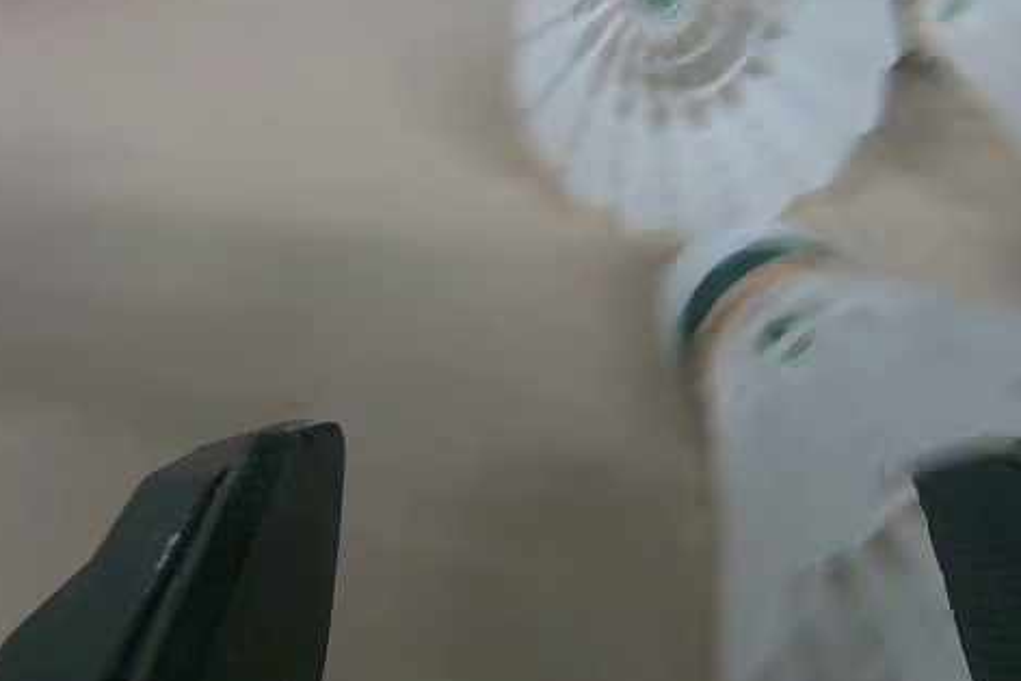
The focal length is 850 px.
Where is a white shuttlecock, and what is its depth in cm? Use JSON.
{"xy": [708, 33], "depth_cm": 15.2}
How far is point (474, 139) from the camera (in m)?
0.171
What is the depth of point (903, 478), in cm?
9.6
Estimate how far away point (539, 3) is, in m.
0.158
